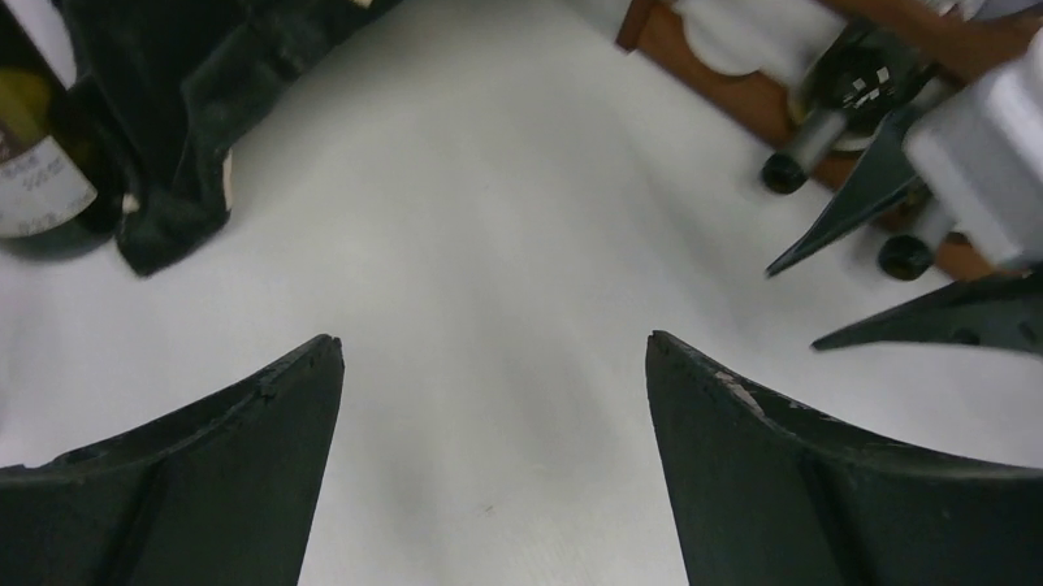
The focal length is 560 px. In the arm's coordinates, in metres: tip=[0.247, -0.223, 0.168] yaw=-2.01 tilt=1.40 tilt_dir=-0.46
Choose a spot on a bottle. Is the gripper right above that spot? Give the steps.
Bottle: at (30, 173)
Going straight down, the gripper lands at: (449, 468)
Gap right in the picture ≈ -0.199 m
Gap up in the picture ≈ 0.109 m
Picture right, in the arm's axes = (cos(yaw), sin(yaw)) = (cos(-2.01), sin(-2.01)) = (-0.425, -0.905)
Picture up, in the arm's axes = (-sin(yaw), cos(yaw)) = (0.905, -0.425)
Move = gap right × picture right + gap up × picture up = -0.199 × (-0.425, -0.905) + 0.109 × (0.905, -0.425) = (0.183, 0.134) m
New position = tip + move = (0.247, -0.223) + (0.183, 0.134) = (0.430, -0.089) m
Length of the move = √(0.183² + 0.134²) = 0.227 m
Lined up (within 0.02 m)? 0.227 ≥ 0.02, so no
